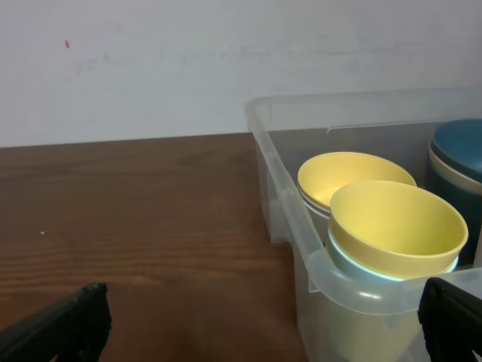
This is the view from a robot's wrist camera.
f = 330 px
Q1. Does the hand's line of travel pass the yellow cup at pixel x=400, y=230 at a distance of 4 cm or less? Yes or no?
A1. no

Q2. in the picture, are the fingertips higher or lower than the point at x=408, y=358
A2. higher

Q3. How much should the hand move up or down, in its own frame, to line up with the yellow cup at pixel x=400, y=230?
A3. down 5.3 cm

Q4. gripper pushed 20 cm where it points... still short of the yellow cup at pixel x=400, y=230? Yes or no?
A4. no

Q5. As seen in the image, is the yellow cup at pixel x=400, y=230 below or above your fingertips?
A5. above

